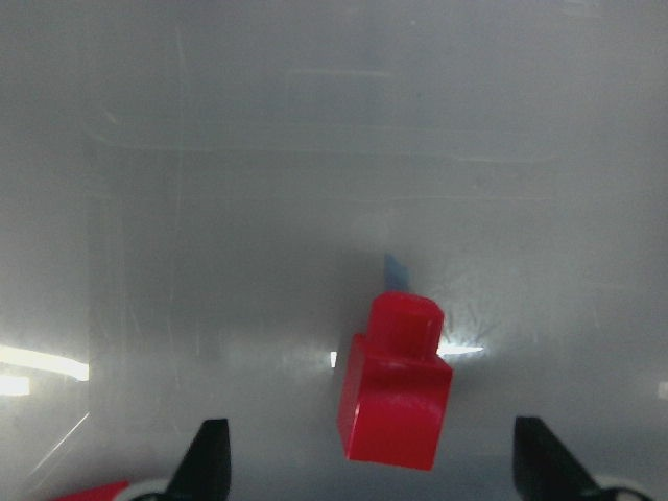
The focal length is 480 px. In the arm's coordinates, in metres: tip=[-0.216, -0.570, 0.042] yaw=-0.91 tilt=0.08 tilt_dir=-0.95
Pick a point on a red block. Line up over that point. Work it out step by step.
Red block: pixel (394, 390)
Going straight down, the gripper lands at: (371, 417)
Error right in the picture ≈ 0.007 m
Error up in the picture ≈ 0.009 m
Picture right, in the arm's axes = (cos(yaw), sin(yaw)) = (cos(-0.91), sin(-0.91)) = (0.614, -0.790)
Picture up, in the arm's axes = (-sin(yaw), cos(yaw)) = (0.790, 0.614)
Move = error right × picture right + error up × picture up = 0.007 × (0.614, -0.790) + 0.009 × (0.790, 0.614) = (0.011, 0.000) m
Target = tip + move = (-0.216, -0.570) + (0.011, 0.000) = (-0.205, -0.570) m
Distance to move = √(0.011² + 0.000²) = 0.011 m
Lined up to begin with (within 0.02 m)? 0.011 < 0.02, so yes
